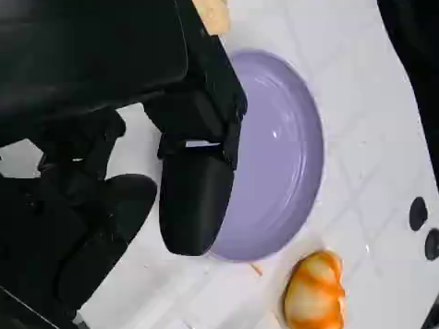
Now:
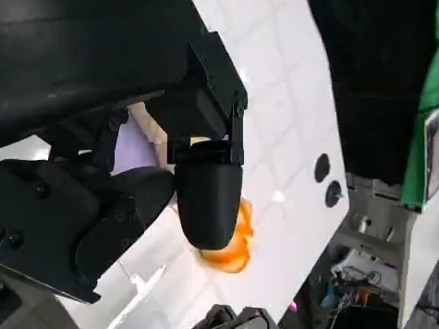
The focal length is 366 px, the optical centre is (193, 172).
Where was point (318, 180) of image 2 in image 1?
[414, 228]
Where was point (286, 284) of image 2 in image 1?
out of view
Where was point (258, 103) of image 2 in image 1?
[340, 141]
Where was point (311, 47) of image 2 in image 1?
[394, 78]
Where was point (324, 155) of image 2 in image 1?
[420, 199]
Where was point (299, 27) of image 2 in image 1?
[379, 57]
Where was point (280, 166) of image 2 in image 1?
[369, 213]
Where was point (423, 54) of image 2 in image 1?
out of view
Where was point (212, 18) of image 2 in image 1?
[284, 51]
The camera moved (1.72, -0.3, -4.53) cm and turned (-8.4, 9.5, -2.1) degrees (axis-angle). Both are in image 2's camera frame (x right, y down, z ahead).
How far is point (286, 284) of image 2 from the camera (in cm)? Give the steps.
Match in image 1: out of view, so can't triangulate
Depth ≈ 66.5 cm
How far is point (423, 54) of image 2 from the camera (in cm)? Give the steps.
Match in image 1: out of view, so can't triangulate
Depth ≈ 73.7 cm
